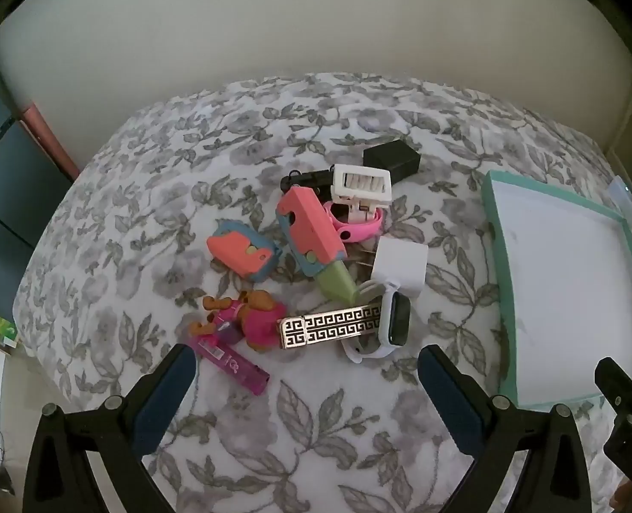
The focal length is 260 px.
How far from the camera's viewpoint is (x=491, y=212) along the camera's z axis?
21.9 centimetres

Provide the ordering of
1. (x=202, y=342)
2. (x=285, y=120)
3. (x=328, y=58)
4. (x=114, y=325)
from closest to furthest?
(x=202, y=342) < (x=114, y=325) < (x=285, y=120) < (x=328, y=58)

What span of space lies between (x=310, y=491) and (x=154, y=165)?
1.617ft

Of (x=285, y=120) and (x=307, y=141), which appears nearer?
(x=307, y=141)

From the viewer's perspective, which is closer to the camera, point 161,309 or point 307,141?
point 161,309

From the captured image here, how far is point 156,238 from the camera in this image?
282 mm

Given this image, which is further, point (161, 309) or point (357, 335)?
point (161, 309)

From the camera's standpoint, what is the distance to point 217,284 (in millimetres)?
238

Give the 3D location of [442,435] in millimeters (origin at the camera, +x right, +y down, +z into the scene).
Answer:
(98, 133, 147)

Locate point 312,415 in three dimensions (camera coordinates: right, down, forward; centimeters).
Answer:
(-0.1, 11.9, 17.1)

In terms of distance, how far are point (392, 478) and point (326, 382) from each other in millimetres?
96

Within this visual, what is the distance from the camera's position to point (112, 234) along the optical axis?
30.6 centimetres

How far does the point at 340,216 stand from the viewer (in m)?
0.235

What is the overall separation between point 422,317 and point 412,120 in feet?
0.881

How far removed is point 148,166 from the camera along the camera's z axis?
379 millimetres

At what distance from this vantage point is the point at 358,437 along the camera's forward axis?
158 mm

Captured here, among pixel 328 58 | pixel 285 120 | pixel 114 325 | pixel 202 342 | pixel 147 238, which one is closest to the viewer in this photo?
pixel 202 342

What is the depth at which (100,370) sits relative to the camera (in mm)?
204

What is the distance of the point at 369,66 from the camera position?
0.432 m

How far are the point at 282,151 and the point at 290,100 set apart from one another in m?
0.162

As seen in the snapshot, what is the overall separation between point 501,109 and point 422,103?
16.7 cm

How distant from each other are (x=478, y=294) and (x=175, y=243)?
31.8 cm

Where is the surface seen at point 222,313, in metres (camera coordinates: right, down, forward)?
(-0.075, 0.045, 0.198)
